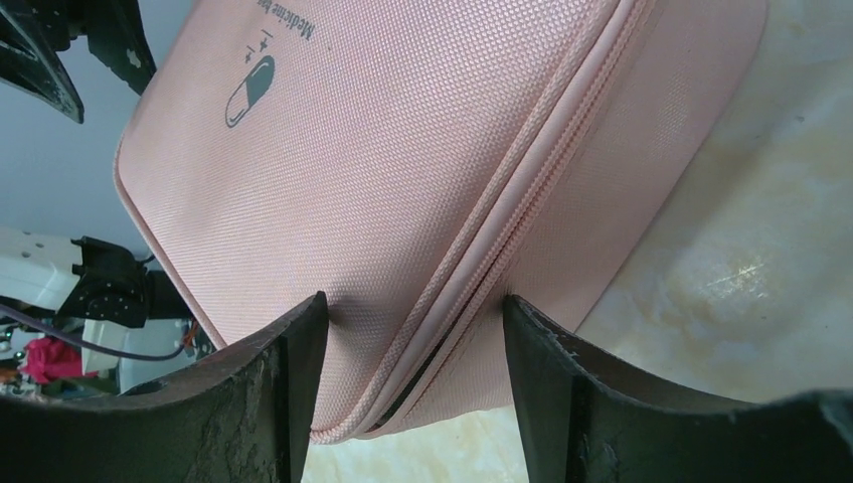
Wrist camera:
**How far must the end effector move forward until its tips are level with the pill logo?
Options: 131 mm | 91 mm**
91 mm

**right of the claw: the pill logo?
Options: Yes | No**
No

